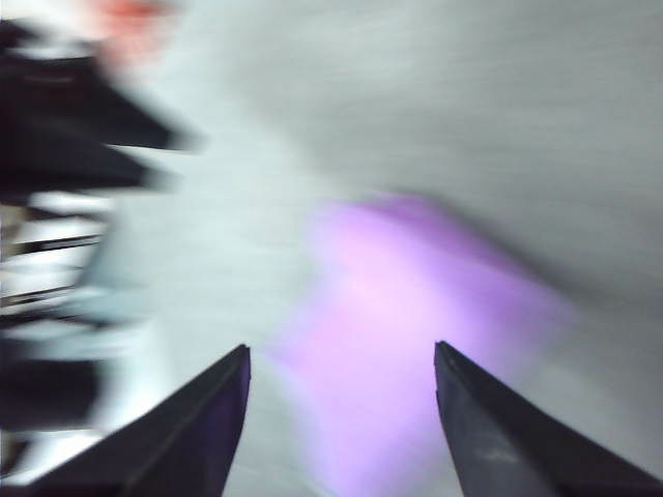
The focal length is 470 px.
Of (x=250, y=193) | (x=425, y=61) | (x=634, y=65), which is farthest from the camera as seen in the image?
(x=250, y=193)

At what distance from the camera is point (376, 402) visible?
8.93 inches

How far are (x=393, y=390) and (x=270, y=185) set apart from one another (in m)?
0.19

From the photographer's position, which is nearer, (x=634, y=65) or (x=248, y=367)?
(x=248, y=367)

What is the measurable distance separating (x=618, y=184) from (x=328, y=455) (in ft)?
0.61

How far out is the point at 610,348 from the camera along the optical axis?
0.17m

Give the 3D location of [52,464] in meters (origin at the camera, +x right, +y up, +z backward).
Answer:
(-0.288, -0.217, -0.468)

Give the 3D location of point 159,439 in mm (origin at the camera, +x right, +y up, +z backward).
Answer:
(-30, -32, -78)

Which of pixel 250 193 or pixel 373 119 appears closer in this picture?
pixel 373 119

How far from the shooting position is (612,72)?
19.6 cm

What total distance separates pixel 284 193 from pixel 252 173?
0.05 meters

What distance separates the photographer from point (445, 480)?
19.6 centimetres

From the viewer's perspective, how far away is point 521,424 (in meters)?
0.08

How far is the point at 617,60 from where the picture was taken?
196 mm

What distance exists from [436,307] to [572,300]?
0.176 feet

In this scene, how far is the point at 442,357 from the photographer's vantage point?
11.6cm

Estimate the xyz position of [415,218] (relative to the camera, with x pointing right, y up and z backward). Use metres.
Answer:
(0.040, 0.015, -0.248)

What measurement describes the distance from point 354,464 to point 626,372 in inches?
4.99

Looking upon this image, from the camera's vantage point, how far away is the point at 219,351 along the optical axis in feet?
1.11

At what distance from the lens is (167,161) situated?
48.3 centimetres

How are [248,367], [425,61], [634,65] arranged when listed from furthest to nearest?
[425,61]
[634,65]
[248,367]

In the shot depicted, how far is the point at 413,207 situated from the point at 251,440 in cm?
17.5

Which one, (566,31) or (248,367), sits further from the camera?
(566,31)
